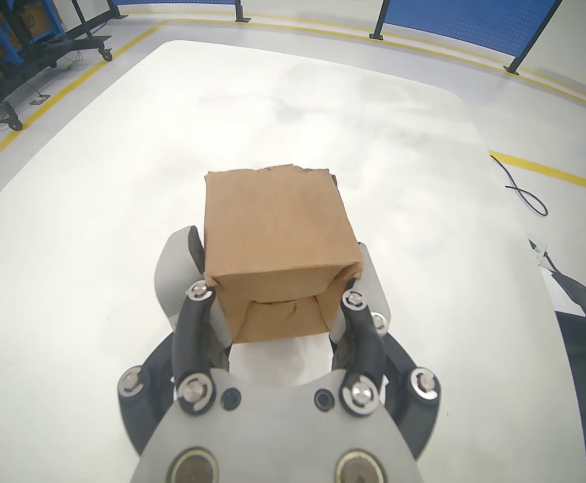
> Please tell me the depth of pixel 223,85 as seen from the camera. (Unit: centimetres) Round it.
34 cm
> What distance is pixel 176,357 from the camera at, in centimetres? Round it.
7 cm
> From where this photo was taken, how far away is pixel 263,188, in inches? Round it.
5 in
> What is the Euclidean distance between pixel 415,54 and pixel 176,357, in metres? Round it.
3.07 m
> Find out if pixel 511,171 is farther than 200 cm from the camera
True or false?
False
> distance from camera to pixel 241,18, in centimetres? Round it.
220 cm
